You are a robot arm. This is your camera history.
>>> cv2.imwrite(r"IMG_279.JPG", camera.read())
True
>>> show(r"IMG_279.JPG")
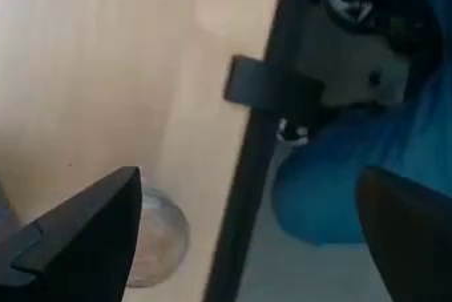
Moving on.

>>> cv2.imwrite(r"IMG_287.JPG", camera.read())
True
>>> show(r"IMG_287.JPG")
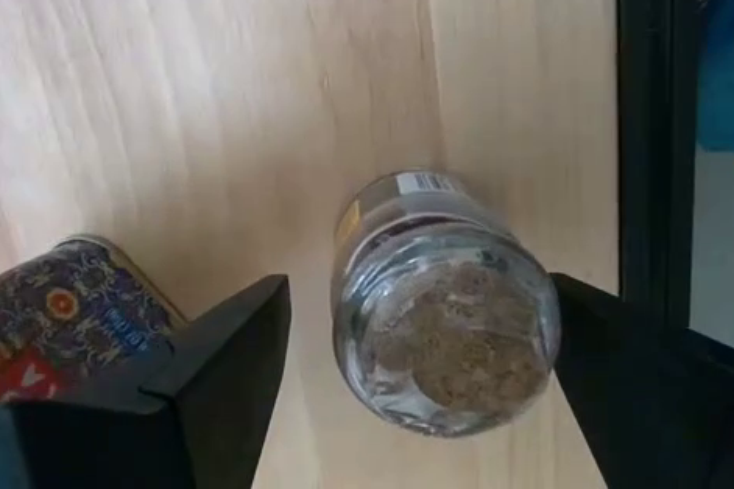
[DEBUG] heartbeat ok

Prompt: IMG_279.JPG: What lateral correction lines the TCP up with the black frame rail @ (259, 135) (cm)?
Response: right by 2

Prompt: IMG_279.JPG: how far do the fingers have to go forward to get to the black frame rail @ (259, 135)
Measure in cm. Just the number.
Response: 13

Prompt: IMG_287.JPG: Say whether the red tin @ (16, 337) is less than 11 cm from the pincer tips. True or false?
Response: true

